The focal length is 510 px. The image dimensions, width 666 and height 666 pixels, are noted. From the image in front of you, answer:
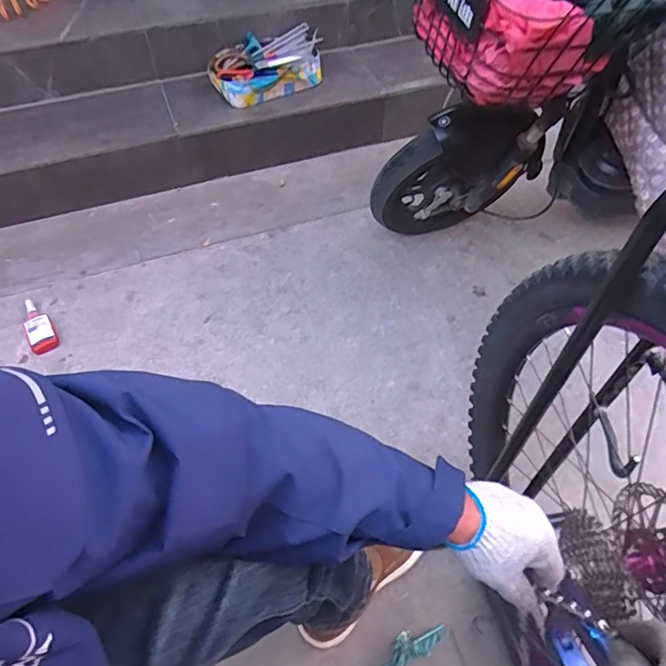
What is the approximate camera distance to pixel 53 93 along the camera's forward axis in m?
1.415

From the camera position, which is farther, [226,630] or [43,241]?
[43,241]

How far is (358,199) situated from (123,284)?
626 millimetres

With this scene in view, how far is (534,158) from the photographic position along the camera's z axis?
1065 mm

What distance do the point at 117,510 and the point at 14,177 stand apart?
1305 millimetres

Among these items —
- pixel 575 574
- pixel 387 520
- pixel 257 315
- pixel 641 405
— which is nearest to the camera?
pixel 387 520

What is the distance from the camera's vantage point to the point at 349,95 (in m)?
1.449

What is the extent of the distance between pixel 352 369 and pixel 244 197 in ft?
1.969

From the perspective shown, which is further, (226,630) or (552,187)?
(552,187)

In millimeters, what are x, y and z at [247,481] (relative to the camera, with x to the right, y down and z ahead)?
(-53, 92, 317)

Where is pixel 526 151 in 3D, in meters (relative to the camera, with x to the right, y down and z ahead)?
(0.361, -0.340, 0.965)

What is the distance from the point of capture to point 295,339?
3.640ft

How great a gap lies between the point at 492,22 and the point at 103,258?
1035mm

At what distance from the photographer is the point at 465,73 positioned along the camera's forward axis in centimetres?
73.1

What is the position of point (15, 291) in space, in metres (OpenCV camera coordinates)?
(-0.771, -0.101, 1.230)

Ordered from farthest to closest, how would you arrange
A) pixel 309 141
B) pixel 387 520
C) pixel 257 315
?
pixel 309 141
pixel 257 315
pixel 387 520

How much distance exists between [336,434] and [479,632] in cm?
61.9

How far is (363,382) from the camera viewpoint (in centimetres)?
105.8

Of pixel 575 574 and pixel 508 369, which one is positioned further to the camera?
pixel 508 369

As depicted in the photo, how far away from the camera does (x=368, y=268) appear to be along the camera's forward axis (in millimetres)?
1226

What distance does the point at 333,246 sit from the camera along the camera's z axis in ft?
4.195

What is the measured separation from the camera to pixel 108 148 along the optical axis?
1337 mm

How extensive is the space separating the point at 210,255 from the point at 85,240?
14.42 inches
